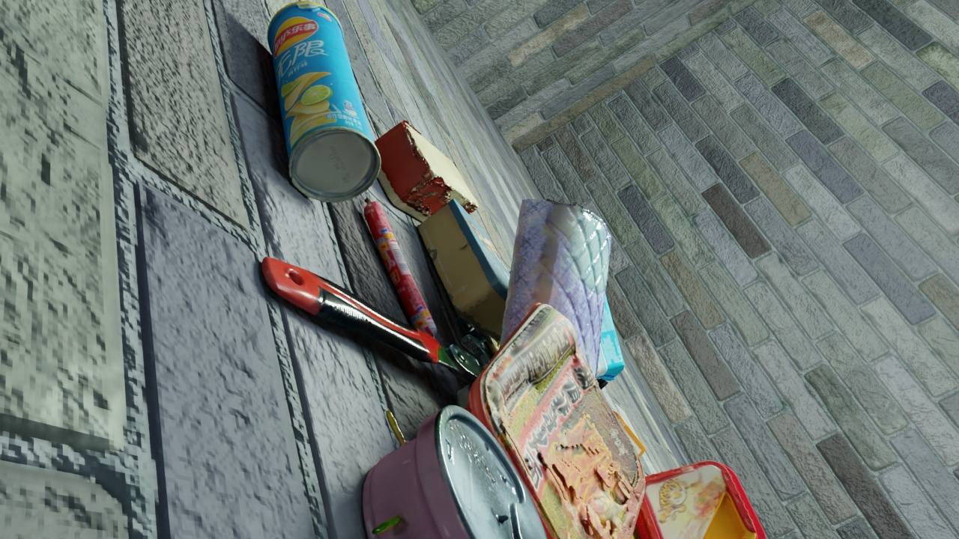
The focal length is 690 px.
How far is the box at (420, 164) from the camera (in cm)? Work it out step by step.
Opposite edges: (402, 121), (469, 213)
True size: about 13.7 cm
Size in the image = sqrt((469 - 402)^2 + (213 - 121)^2) = 114 px
Depth = focal length * true size / size in the image = 690 * 13.7 / 114 = 82.9 cm
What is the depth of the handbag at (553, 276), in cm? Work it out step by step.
Opposite edges: (523, 200), (598, 374)
True size: about 18.2 cm
Size in the image = sqrt((598 - 523)^2 + (374 - 200)^2) = 189 px
Depth = focal length * true size / size in the image = 690 * 18.2 / 189 = 66.4 cm
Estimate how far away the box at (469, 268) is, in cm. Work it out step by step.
Opposite edges: (425, 219), (500, 337)
True size: about 15.3 cm
Size in the image = sqrt((500 - 425)^2 + (337 - 219)^2) = 140 px
Depth = focal length * true size / size in the image = 690 * 15.3 / 140 = 75.4 cm
